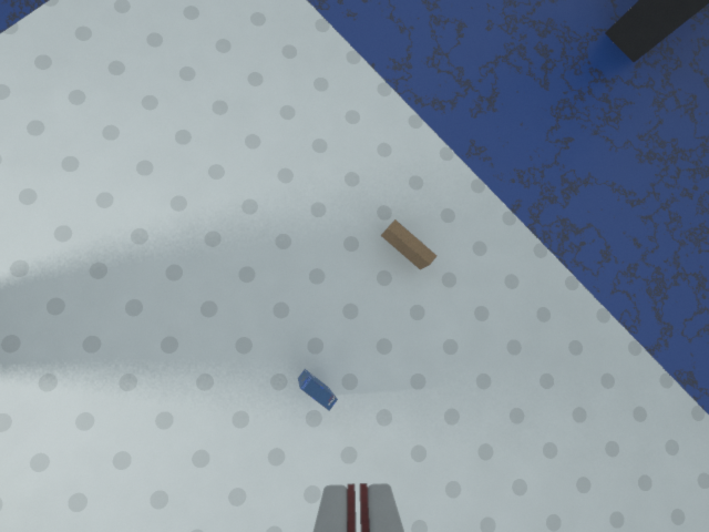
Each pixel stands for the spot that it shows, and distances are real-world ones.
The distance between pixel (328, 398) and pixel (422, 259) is 19.3 cm.
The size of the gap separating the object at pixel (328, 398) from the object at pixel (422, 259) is 17.5 cm.
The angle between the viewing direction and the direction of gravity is 11°.
